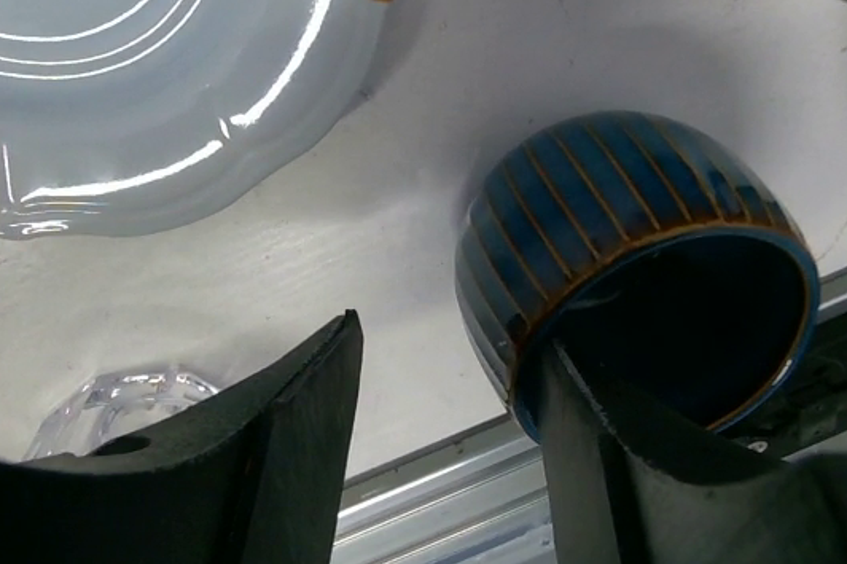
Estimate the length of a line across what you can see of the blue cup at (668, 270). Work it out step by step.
Physical span ~ 8.2 cm
Endpoints: (458, 279), (814, 264)
Span in the image = sqrt((814 - 458)**2 + (279 - 264)**2) = 356 px
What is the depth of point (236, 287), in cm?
18.1
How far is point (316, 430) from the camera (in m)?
0.107
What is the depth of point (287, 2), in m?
0.127
